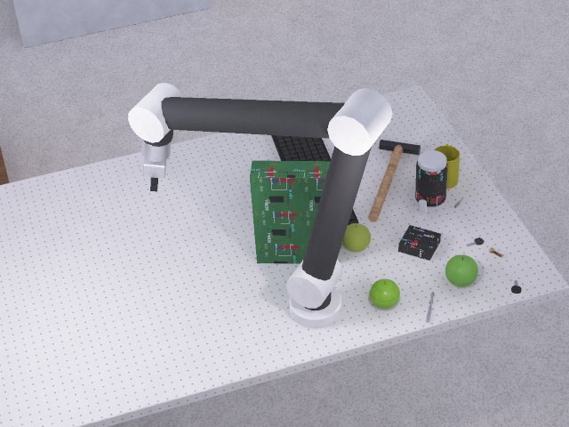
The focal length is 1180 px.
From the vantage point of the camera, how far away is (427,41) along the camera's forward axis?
486.6cm

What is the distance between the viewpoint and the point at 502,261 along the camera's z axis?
2.902 m

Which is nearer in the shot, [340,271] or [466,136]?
[340,271]

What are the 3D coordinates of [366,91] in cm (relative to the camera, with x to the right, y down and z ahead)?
(16.5, -24.5, 236.8)

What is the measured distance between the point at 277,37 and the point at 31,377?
256.3 cm

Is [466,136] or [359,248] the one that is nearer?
[359,248]

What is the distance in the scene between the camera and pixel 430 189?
302.1cm

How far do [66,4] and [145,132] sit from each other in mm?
2431

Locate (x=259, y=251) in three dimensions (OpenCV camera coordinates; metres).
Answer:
(-0.062, 0.093, 2.911)

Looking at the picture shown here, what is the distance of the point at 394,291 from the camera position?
2.764 meters

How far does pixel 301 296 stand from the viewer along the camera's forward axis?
2.722 m

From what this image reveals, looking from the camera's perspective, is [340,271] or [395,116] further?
[395,116]

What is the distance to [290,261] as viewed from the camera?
9.597ft

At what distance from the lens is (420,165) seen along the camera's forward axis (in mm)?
2993

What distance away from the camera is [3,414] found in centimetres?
261.5

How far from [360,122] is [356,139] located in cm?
4.2

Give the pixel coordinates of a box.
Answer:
(419,242)

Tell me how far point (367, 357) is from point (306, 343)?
89.6cm
